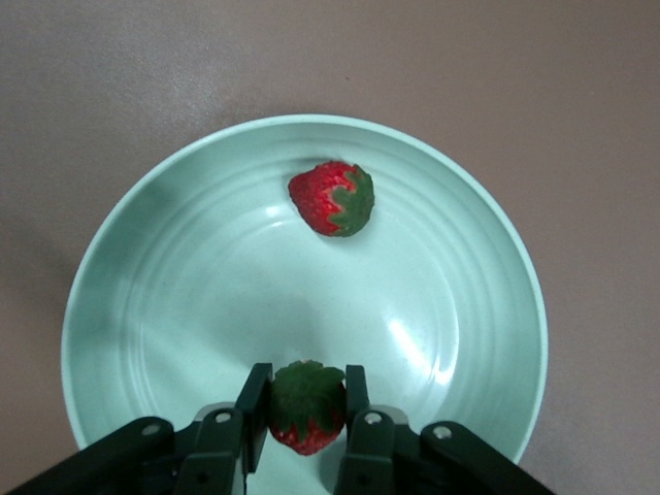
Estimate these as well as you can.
- Quick one: depth of the surface at (415, 165)? I need it in m. Answer in JSON.
- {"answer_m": 0.168}
- How far is the plate at (135, 310) from where the picture was taken? I need it in m. Answer in JSON.
- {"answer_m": 0.174}
- At what distance from the camera does the strawberry at (306, 421) appear? I need it in m. Answer in JSON.
- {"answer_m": 0.133}
- Which is the more faraway one, the surface at (476, 352) or the surface at (252, 458)? Answer in JSON.
- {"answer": "surface at (476, 352)"}
